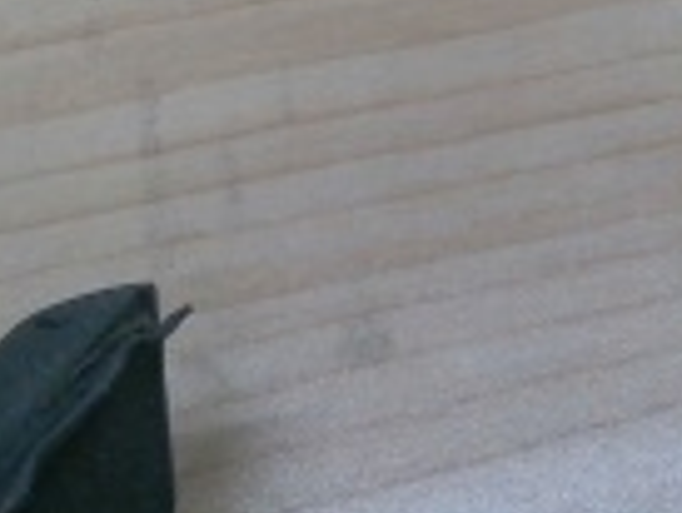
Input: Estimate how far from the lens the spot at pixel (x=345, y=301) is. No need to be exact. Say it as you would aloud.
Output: one hundred twenty millimetres
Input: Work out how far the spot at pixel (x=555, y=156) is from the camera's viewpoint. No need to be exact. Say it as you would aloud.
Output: one hundred twenty-six millimetres
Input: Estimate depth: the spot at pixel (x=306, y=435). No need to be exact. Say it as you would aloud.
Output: one hundred thirteen millimetres
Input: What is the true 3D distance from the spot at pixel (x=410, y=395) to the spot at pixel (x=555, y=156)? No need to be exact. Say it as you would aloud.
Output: thirty-four millimetres
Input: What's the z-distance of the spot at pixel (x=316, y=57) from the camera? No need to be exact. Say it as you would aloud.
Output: one hundred thirty-six millimetres
